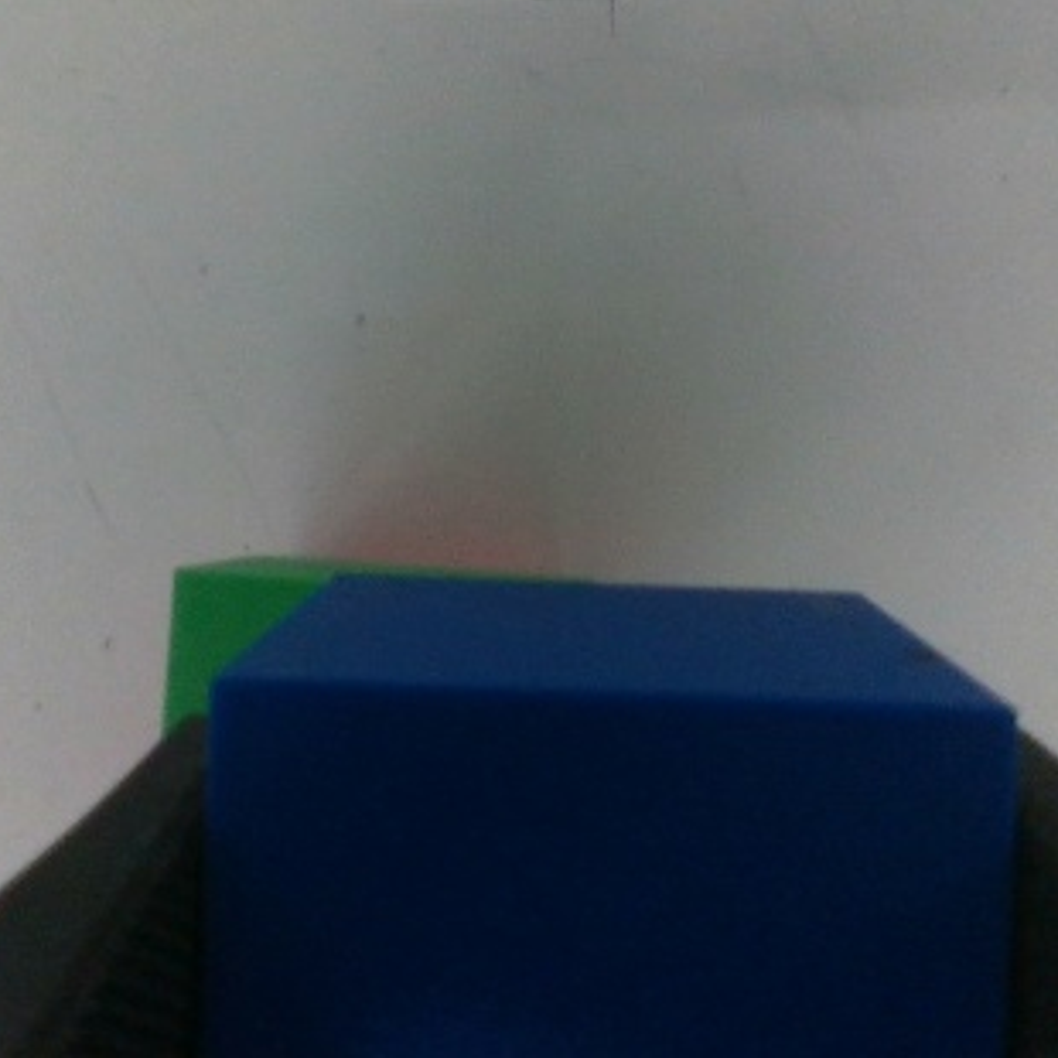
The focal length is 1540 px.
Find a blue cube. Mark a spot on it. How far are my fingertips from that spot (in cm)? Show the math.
Where the fingertips would meet: at (571, 868), depth ≈ 11.9 cm
Blue cube: at (616, 813), depth ≈ 9.2 cm
Forward = object depth - fingertip depth = 9.2 - 11.9 = -2.7 cm
Right of the fingertips ≈ 0.1 cm
Down from the fingertips ≈ -1.0 cm
Total distance = √(forward² + right² + down²) = √((-2.7)² + 0.1² + (-1.0)²) = 2.9 cm
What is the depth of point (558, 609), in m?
0.142
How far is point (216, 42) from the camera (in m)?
0.280
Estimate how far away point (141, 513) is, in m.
0.272
